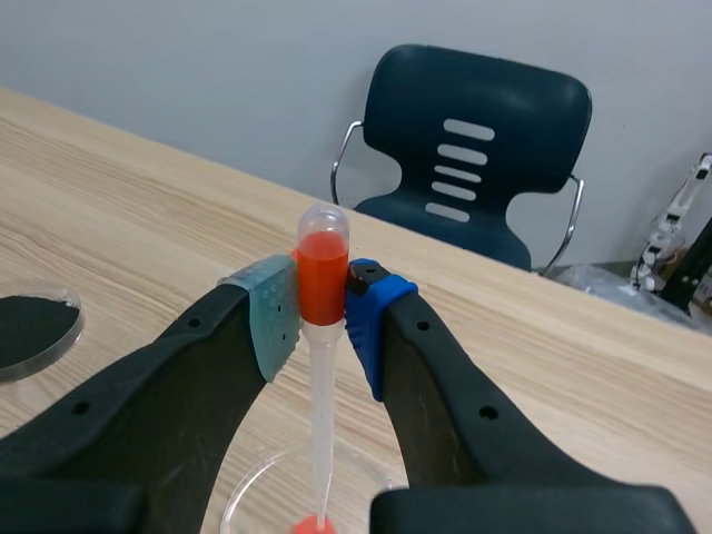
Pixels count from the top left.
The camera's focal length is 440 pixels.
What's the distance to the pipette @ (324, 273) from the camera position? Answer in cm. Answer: 9.5
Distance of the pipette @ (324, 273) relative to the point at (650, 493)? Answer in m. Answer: 0.068
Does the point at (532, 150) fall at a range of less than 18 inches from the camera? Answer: No
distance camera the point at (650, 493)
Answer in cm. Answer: 4.1
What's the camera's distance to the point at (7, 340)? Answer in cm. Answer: 28.2
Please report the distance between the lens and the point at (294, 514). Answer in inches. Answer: 8.7
